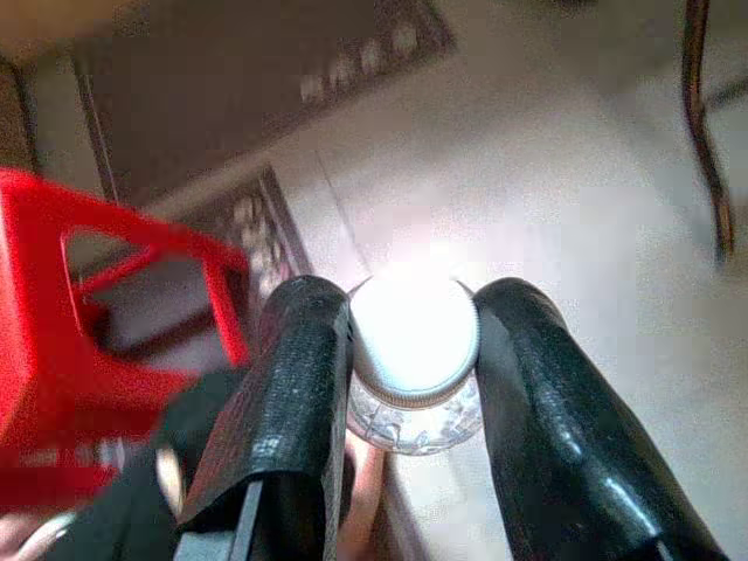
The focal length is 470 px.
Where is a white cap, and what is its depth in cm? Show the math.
Pixel: (414, 321)
Edge pixels: (412, 275), (420, 406)
Apparent span = sqrt((420 - 412)**2 + (406 - 275)**2) = 131 px
Physical span ~ 2.7 cm
Distance from the camera = focal length * physical span / apparent span = 470 * 2.7 / 131 = 9.7 cm
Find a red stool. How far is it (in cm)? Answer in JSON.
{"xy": [68, 396], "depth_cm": 42.2}
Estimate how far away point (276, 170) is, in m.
0.879
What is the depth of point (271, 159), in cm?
88.6
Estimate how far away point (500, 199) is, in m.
0.796
